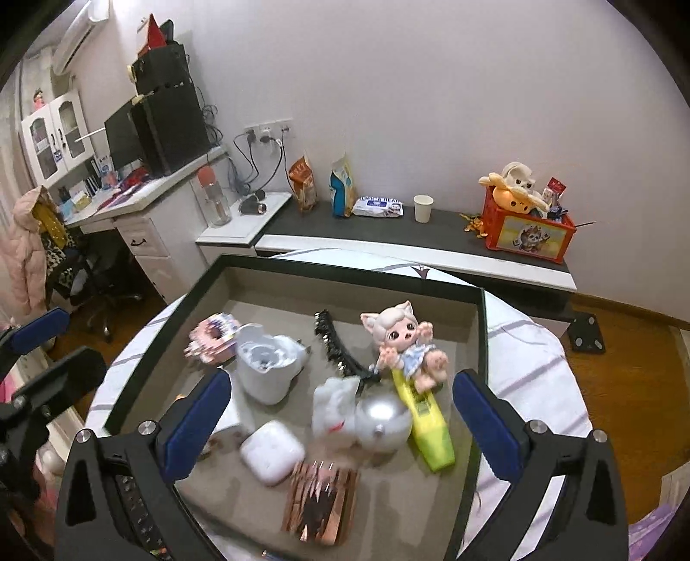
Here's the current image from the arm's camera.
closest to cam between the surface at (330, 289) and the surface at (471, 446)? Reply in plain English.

Of the surface at (330, 289) and the surface at (471, 446), the lower depth value goes to the surface at (471, 446).

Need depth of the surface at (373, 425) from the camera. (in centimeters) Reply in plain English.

The distance between the lens and the surface at (373, 425) is 15.3 cm.

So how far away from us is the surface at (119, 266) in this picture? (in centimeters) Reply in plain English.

The scene depth at the surface at (119, 266) is 123.3 cm.

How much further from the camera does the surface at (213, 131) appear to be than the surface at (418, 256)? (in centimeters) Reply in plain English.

The distance from the camera to the surface at (213, 131) exceeds that to the surface at (418, 256) by 17.2 cm.

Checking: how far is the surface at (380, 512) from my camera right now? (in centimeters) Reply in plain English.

The surface at (380, 512) is at a depth of 14.3 cm.

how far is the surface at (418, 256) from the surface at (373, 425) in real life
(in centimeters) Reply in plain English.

Taking depth into account, the surface at (373, 425) and the surface at (418, 256) are 72.6 cm apart.

